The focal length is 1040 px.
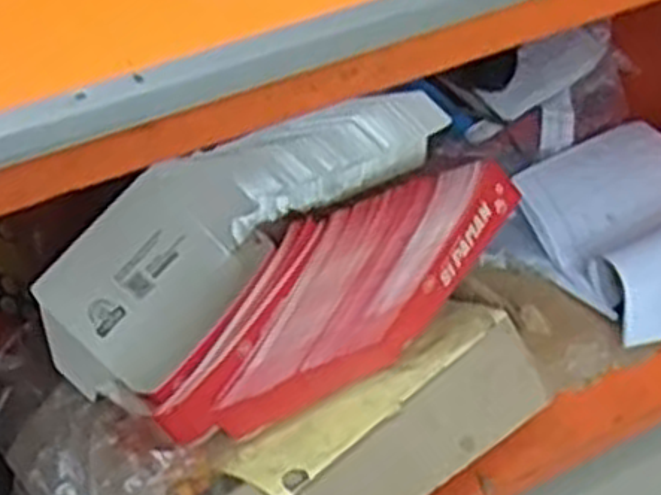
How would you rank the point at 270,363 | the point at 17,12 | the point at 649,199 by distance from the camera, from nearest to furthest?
the point at 17,12 → the point at 270,363 → the point at 649,199

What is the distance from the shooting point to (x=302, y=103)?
58.9 centimetres

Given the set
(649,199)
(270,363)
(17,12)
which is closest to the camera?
(17,12)

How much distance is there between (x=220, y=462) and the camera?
0.954 m

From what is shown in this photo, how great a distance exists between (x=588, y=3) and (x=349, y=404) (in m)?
0.498

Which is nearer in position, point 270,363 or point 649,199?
point 270,363

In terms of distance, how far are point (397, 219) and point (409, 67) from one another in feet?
1.390

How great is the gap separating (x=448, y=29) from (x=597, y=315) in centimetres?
75.1

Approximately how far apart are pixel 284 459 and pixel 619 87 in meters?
0.834

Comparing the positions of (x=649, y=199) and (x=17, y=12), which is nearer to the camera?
(x=17, y=12)

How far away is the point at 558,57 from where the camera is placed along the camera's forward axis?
143.7cm

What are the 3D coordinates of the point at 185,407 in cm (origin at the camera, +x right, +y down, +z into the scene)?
(-12.9, 14.3, 91.2)

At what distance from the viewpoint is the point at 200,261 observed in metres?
1.081

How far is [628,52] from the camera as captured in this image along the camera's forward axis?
1.507 meters

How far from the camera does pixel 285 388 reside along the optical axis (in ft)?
3.147

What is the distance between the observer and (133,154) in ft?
1.781

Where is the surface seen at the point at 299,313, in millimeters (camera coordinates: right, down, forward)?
(-30, 62, 961)

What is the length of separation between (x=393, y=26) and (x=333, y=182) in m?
0.580

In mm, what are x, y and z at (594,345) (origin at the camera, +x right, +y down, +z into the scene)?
(318, 119, 1272)

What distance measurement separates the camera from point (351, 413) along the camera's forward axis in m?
1.007

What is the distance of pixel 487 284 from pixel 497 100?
0.268 m

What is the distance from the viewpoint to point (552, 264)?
1.269 m
